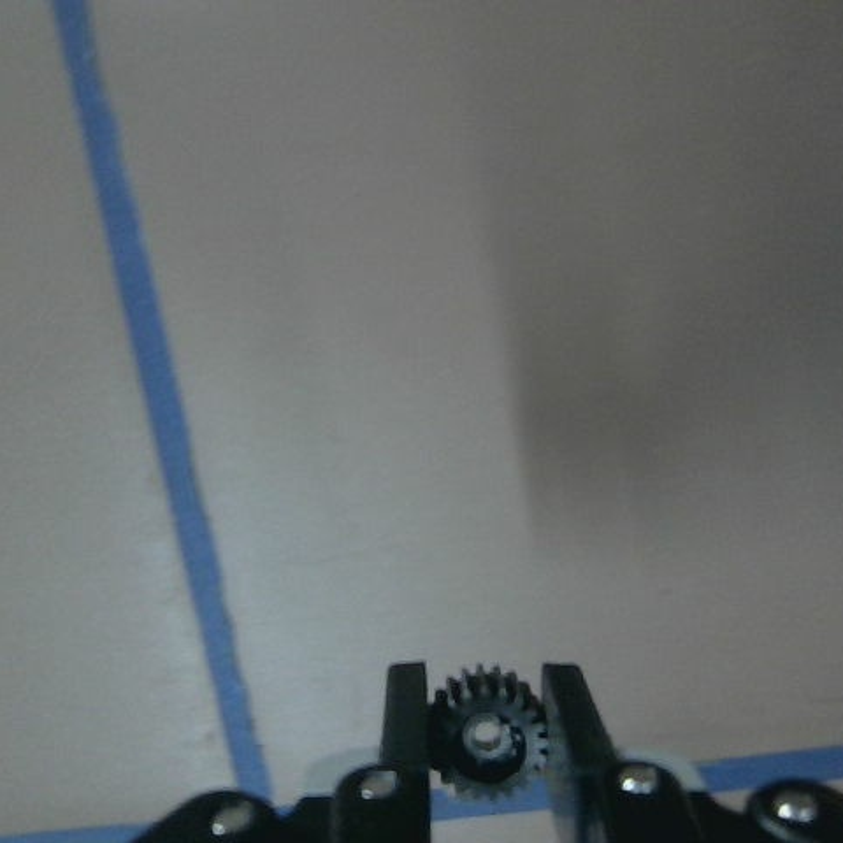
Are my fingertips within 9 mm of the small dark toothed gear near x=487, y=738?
no
